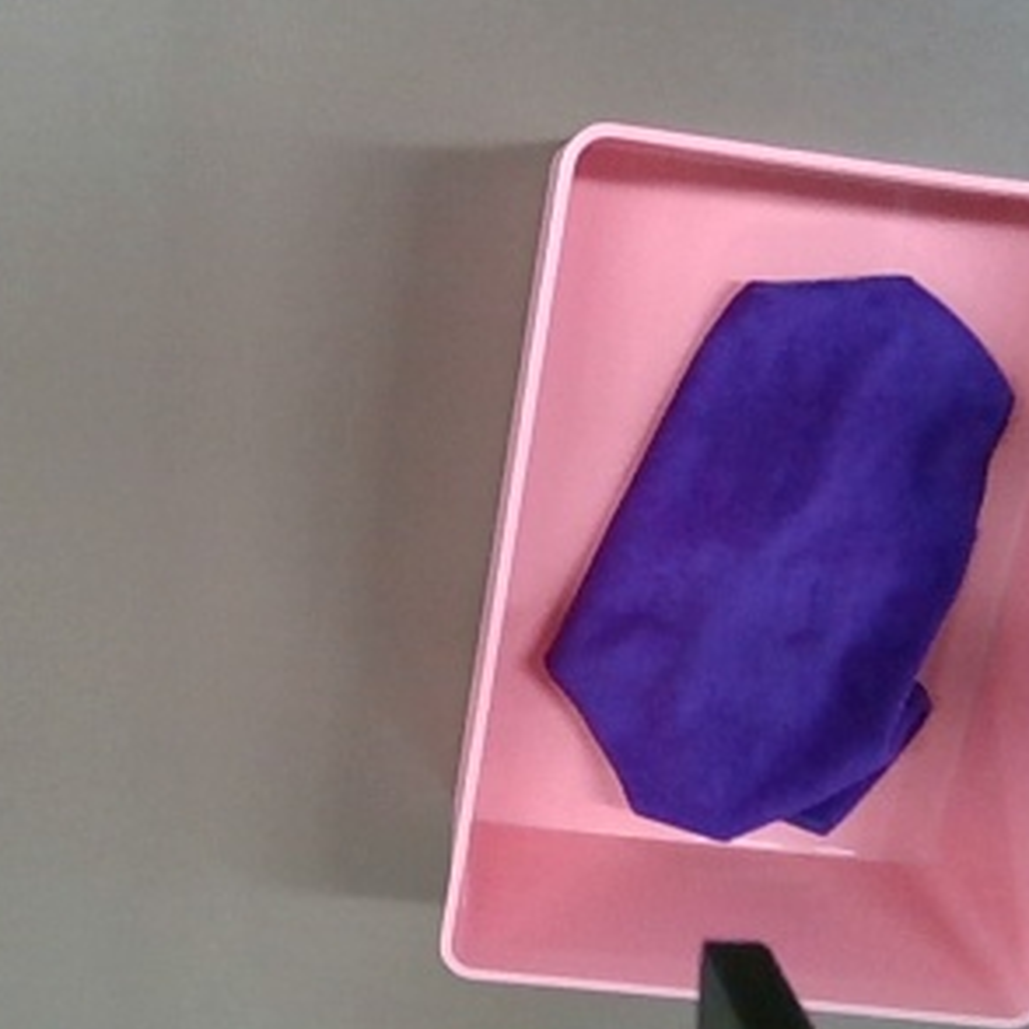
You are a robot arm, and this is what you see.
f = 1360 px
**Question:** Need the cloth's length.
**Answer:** Approximately 250 mm.

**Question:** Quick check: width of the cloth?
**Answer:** I'd estimate 149 mm.

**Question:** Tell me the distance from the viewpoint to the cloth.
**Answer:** That's 565 mm.

